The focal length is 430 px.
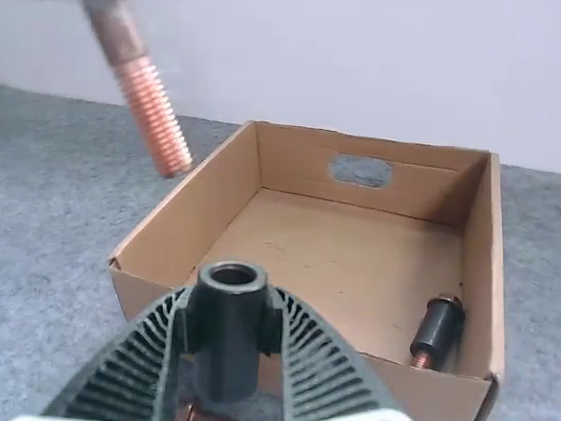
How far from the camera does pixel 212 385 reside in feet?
0.38

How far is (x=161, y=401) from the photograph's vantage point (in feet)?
0.27

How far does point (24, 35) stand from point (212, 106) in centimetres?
28.7

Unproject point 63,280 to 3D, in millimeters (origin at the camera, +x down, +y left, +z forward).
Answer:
(50, 155, 305)

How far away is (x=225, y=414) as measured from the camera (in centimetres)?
21.7

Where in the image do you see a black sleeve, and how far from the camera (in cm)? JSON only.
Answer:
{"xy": [226, 350], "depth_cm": 11.1}

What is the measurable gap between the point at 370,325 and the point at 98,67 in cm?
48.5

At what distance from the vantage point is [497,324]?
0.578 feet

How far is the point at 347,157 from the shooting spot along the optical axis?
0.43 meters

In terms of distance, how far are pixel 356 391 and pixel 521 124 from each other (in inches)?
15.15

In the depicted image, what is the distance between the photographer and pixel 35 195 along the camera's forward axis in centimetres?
39.8

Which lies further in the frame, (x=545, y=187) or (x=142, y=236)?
(x=545, y=187)

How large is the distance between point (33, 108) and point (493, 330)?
60.8cm

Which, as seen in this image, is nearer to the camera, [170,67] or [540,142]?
[540,142]

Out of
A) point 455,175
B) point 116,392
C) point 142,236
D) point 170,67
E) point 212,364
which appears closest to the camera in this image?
point 116,392

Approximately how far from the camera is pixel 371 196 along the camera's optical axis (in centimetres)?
34.8

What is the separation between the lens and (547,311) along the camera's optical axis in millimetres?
268

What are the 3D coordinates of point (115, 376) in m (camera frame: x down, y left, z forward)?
(0.033, 0.033, 0.085)
